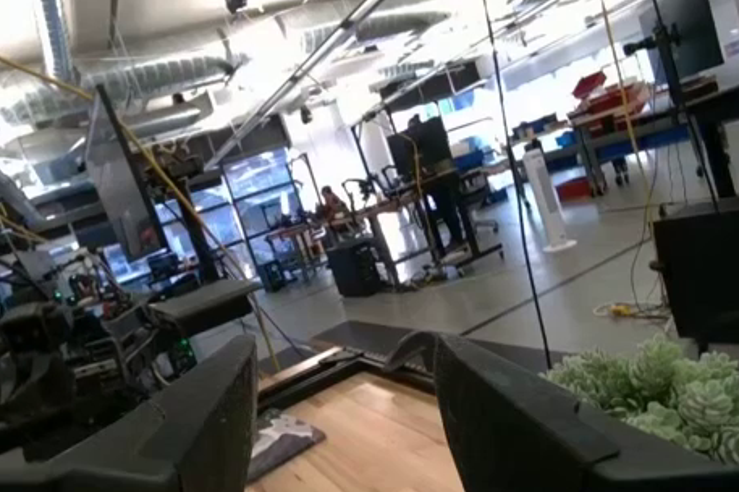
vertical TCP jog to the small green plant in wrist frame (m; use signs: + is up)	-0.097
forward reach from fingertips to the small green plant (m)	0.119
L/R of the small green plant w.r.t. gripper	right
